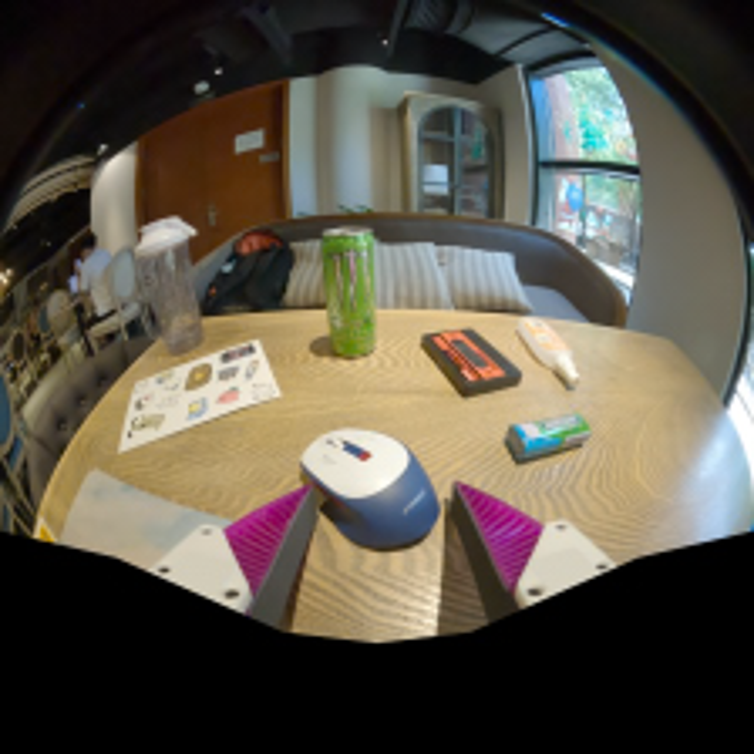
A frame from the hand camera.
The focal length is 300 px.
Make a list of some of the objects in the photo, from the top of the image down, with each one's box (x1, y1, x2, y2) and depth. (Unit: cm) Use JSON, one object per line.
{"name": "glass door cabinet", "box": [401, 94, 502, 219], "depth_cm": 192.8}
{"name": "gray sofa", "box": [195, 212, 626, 327], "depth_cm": 116.6}
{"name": "green beverage can", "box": [323, 229, 377, 357], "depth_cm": 28.9}
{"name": "black backpack", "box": [202, 229, 293, 316], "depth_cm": 113.4}
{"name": "striped pillow", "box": [283, 239, 327, 310], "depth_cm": 112.1}
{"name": "striped pillow", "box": [374, 242, 454, 310], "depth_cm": 105.9}
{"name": "striped pillow", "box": [438, 246, 532, 313], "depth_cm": 105.4}
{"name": "white plastic bottle", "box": [518, 316, 579, 387], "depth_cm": 33.6}
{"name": "black and red cassette tape", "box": [421, 330, 522, 397], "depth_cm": 32.6}
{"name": "white sticker sheet", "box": [118, 340, 279, 451], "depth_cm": 29.0}
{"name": "blue and white computer mouse", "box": [303, 427, 441, 549], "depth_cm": 16.5}

